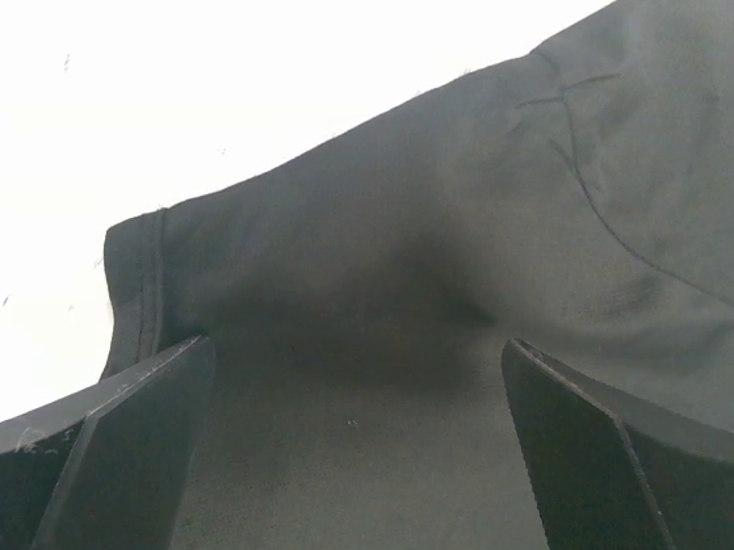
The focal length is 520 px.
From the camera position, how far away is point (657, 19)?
6.77 inches

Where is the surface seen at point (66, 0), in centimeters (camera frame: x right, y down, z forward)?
(-7.4, -6.8, 12.6)

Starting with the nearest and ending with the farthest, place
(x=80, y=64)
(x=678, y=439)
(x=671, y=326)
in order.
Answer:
1. (x=678, y=439)
2. (x=80, y=64)
3. (x=671, y=326)

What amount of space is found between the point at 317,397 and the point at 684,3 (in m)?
0.178

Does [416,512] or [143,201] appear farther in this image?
[416,512]

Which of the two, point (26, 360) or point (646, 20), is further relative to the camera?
point (646, 20)

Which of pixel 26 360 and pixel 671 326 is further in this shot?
pixel 671 326

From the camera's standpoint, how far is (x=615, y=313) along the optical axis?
17.6 cm

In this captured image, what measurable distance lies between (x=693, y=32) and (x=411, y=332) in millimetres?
139

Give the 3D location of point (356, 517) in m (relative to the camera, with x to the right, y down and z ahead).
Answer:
(-0.004, 0.081, 0.170)

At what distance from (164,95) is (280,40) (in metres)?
0.034

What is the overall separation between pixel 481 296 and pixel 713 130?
0.103 meters

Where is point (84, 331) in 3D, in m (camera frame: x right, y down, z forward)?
(-0.080, 0.016, 0.143)

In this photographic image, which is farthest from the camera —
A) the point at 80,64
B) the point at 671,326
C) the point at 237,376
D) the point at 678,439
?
the point at 671,326

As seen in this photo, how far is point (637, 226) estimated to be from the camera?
6.98 inches

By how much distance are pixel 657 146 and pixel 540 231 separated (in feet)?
0.174

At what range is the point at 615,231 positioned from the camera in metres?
0.175

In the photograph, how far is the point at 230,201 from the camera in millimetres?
146

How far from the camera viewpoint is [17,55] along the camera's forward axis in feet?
0.415

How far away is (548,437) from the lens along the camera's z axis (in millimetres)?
113

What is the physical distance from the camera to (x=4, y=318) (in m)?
0.139

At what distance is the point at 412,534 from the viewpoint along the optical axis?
6.91 inches

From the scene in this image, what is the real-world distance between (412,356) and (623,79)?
0.114 metres
